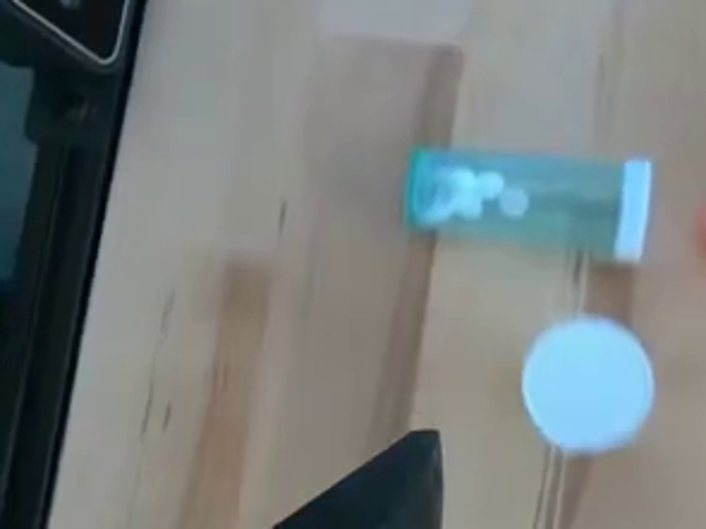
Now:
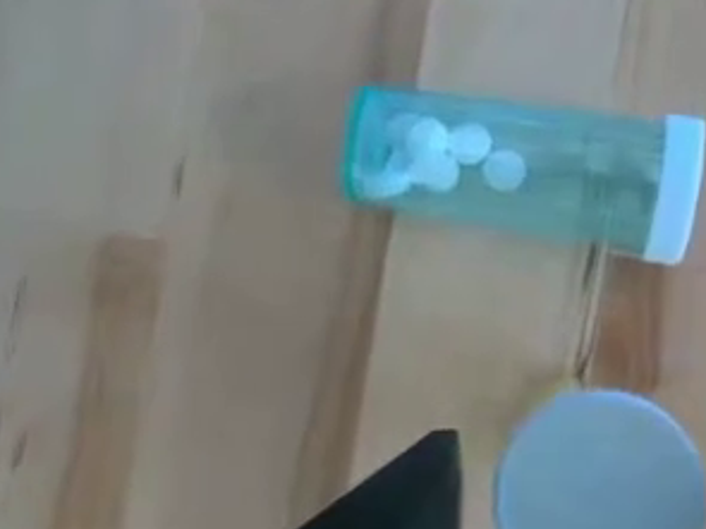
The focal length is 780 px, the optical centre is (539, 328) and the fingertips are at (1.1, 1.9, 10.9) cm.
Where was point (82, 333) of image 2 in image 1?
[213, 329]
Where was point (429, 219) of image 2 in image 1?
[463, 236]
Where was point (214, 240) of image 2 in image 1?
[309, 257]
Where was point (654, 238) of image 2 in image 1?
[619, 245]
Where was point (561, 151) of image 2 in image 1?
[553, 189]
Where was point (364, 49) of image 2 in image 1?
[414, 122]
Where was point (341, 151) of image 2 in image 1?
[403, 194]
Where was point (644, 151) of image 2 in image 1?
[610, 187]
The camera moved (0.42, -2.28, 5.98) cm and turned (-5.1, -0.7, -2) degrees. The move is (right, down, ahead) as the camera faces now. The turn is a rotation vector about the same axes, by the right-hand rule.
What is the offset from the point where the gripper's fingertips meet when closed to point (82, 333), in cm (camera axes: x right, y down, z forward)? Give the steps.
Match in image 1: (213, 329)
Lens distortion: small
With the camera's turn undone = (213, 329) rotated by (5.1, 0.7, 2) degrees = (224, 248)
Parallax in x = 224 - 82 = 142 px
Pixels from centre = 224 - 539 = -315 px
Depth = (focal length · move right - pixels from centre · move ahead) / parallax = (780 · 0.42 - (-315) · 5.98) / 142 = (327.6 - (-1883.7)) / 142 = 2211.3 / 142 = 15.6 cm
Right of the camera = (x - centre x) · depth / focal length = (82 - 539) · 15.6 / 780 = -9.1 cm
Down from the camera = (y - centre y) · depth / focal length = (333 - 328) · 15.6 / 780 = 0.1 cm
Offset = (right, down, depth) - fingertips = (-9.1, 0.1, 15.6) - (1.1, 1.9, 10.9) = (-10.2, -1.8, 4.7) cm
Between the fingers? no
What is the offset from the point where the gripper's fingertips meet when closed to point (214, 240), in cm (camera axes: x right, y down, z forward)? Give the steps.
Match in image 1: (309, 257)
Lens distortion: small
With the camera's turn undone = (309, 257) rotated by (5.1, 0.7, 2) degrees = (320, 179)
Parallax in x = 320 - 214 = 106 px
Pixels from centre = 320 - 539 = -219 px
Depth = (focal length · move right - pixels from centre · move ahead) / parallax = (780 · 0.42 - (-219) · 5.98) / 106 = (327.6 - (-1309.62)) / 106 = 1637.22 / 106 = 15.4 cm
Right of the camera = (x - centre x) · depth / focal length = (214 - 539) · 15.4 / 780 = -6.4 cm
Down from the camera = (y - centre y) · depth / focal length = (240 - 328) · 15.4 / 780 = -1.7 cm
Offset = (right, down, depth) - fingertips = (-6.4, -1.7, 15.4) - (1.1, 1.9, 10.9) = (-7.5, -3.6, 4.5) cm
Between the fingers? no
